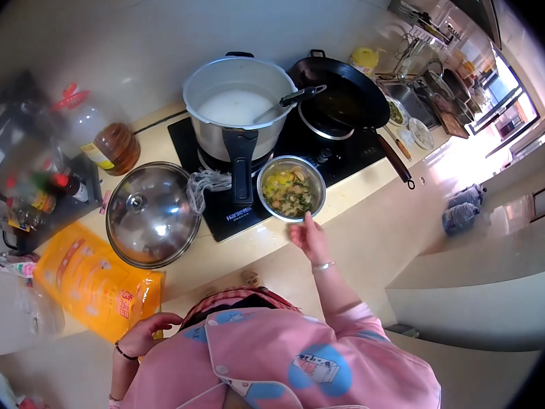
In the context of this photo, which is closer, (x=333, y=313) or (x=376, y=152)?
(x=333, y=313)

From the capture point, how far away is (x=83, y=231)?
459mm

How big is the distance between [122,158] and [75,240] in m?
0.309

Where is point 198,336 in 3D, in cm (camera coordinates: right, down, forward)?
(-10.0, 18.5, 23.9)

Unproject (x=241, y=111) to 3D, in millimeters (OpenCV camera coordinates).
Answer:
(-81, -258, 537)

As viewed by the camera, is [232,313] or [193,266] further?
[193,266]

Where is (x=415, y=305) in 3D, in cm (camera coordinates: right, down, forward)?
(111.2, 75.7, 119.5)

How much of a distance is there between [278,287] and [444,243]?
1995mm

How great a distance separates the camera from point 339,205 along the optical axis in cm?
65.9

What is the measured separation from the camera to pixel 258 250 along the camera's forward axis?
575 millimetres

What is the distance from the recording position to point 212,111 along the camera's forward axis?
512 mm

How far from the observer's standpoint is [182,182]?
1.833 feet

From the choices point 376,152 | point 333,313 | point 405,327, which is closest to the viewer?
point 333,313

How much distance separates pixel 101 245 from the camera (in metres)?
0.473

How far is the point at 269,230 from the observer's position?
0.599 meters

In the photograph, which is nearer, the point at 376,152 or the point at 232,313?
the point at 232,313

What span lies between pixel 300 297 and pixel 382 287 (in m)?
0.656

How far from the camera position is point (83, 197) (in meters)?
0.445

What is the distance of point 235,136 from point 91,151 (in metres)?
0.394

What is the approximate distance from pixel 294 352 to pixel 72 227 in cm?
73.0

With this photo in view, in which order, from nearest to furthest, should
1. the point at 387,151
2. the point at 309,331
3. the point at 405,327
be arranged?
the point at 309,331 < the point at 387,151 < the point at 405,327

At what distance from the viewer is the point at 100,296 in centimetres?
36.4

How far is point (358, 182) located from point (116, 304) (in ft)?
2.743
